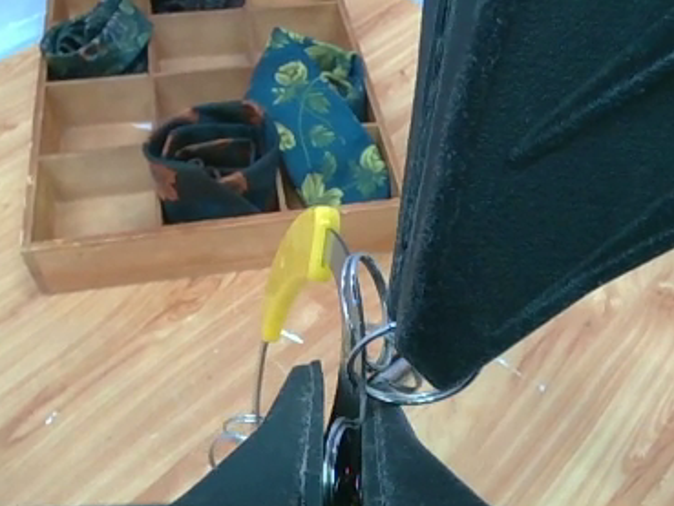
Input: Order pixel (189, 388) and pixel (503, 88) by distance to the camera: which is closest?
Output: Pixel (503, 88) is closer to the camera.
Input: Order pixel (99, 68) and pixel (393, 433) by distance to the camera: which is closest?
Output: Pixel (393, 433) is closer to the camera.
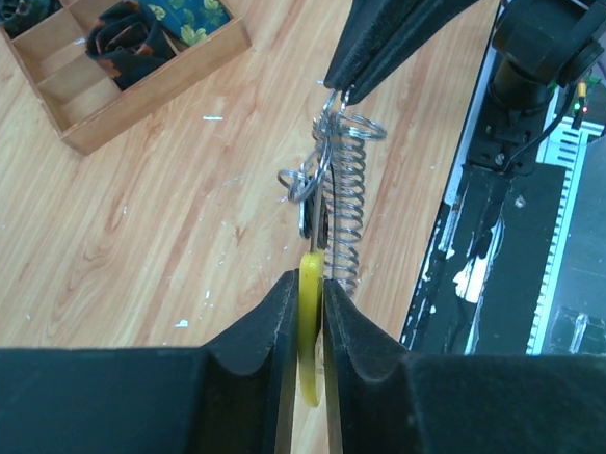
Input: Order pixel (172, 9) and pixel (589, 435) by distance to the camera: which is closest?
Output: Pixel (589, 435) is closer to the camera.
Input: Order pixel (598, 167) and pixel (176, 79) by distance to the camera: which is closest?
Output: Pixel (598, 167) is closer to the camera.
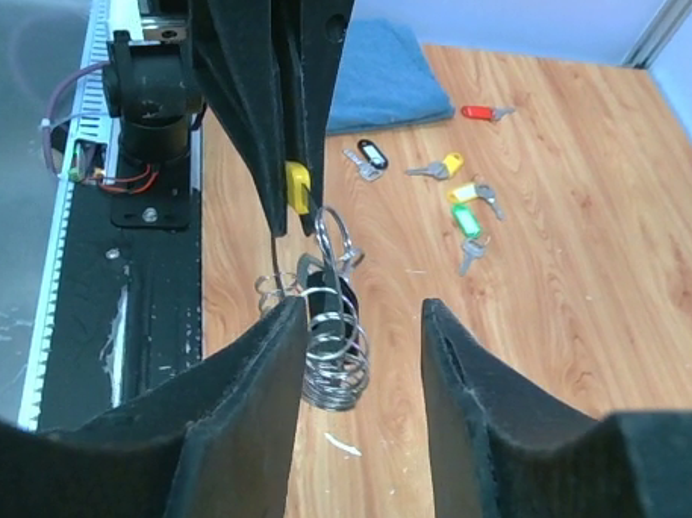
Input: Order pixel (335, 43) and pixel (526, 268) by distance to the camera: which is closest?
Output: Pixel (335, 43) is closer to the camera.
Input: Order pixel (480, 252) and pixel (382, 420) by distance to the camera: which is closest?
Output: Pixel (382, 420) is closer to the camera.
